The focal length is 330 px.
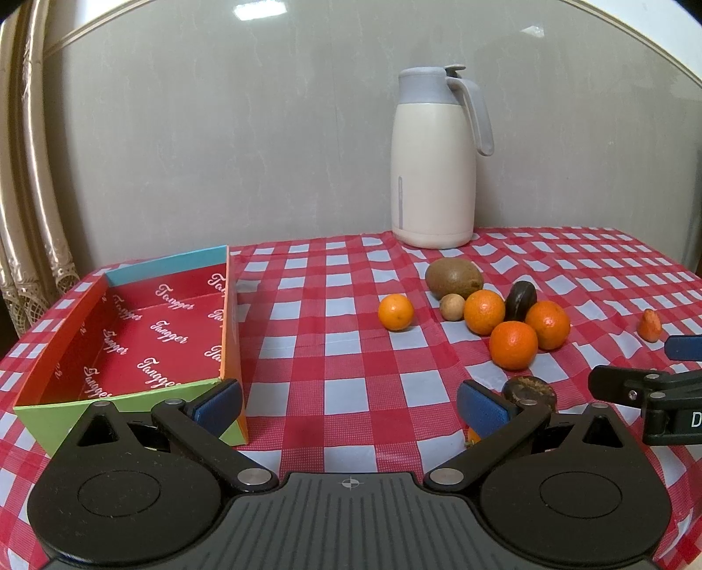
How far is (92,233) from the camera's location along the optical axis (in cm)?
51.7

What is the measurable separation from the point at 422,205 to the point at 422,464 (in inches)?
13.50

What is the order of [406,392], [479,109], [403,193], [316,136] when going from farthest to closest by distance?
1. [316,136]
2. [403,193]
3. [479,109]
4. [406,392]

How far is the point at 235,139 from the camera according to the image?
18.69 inches

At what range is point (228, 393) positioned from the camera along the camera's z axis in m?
0.117

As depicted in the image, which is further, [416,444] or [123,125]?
[123,125]

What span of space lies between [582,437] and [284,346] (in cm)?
23.9

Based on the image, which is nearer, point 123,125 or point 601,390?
point 601,390

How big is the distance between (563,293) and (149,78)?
0.721 metres

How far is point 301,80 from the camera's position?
438 millimetres

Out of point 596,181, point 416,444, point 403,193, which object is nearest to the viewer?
point 416,444

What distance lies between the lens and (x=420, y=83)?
35.0cm

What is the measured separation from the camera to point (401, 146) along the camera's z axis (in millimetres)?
402

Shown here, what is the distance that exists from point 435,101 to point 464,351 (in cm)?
31.7

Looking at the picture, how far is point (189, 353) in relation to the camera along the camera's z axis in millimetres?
263

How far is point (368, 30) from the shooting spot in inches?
15.69

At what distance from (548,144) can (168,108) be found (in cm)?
70.4

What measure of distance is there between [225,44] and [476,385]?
1.961ft

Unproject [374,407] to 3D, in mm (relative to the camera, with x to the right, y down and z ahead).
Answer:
(16, 69, 209)

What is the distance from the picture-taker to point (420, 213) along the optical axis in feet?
1.400

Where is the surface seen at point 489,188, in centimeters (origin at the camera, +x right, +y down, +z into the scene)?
(25.4, -21.0, 53.7)

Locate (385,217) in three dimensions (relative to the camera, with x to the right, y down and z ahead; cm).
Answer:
(6.0, -14.9, 55.6)

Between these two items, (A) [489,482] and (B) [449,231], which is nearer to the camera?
(A) [489,482]
